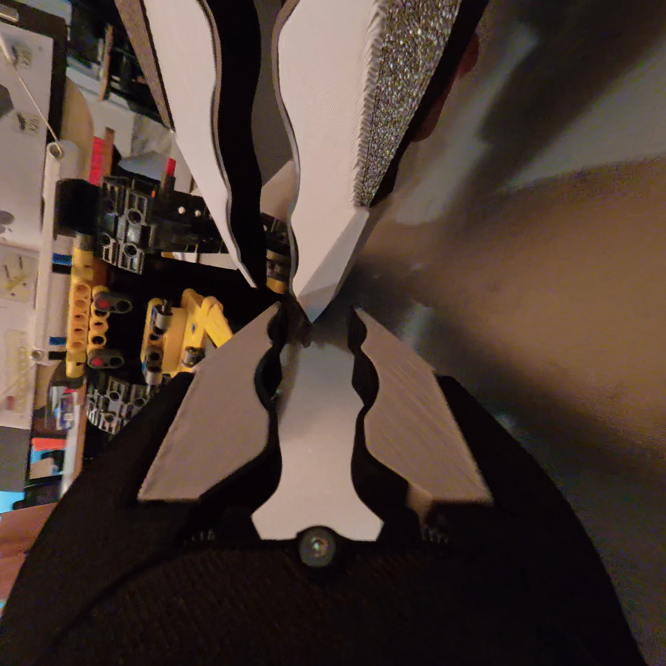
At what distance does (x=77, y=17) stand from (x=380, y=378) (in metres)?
4.793

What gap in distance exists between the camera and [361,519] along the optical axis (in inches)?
6.42

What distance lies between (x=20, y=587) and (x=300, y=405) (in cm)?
16.6

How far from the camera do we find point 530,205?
0.396 feet

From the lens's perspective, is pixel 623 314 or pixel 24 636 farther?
pixel 623 314

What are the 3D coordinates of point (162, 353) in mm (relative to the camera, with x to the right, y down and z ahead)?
(-93, 12, 172)

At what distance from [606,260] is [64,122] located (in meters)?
0.416

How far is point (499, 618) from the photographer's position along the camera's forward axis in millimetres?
44

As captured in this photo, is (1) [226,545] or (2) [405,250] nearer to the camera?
(1) [226,545]

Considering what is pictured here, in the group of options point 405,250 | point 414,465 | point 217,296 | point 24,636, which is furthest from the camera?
point 217,296

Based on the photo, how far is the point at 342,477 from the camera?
177 mm

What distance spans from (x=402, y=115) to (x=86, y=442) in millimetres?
2051

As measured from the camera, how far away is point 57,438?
2111mm

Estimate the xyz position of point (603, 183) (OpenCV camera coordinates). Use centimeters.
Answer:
(8.4, -4.6, 10.6)

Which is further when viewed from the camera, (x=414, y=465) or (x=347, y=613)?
(x=414, y=465)

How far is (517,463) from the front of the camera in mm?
71

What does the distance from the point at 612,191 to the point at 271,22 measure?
11.5 cm

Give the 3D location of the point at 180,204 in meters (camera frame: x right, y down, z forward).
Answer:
(-0.081, -0.066, 0.169)

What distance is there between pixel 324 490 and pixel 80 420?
1.799 metres

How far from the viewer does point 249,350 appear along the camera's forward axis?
10.3cm

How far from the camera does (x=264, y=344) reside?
106mm

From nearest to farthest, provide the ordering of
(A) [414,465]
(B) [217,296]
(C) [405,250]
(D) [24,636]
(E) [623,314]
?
(D) [24,636] < (A) [414,465] < (E) [623,314] < (C) [405,250] < (B) [217,296]

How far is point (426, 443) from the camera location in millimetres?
74
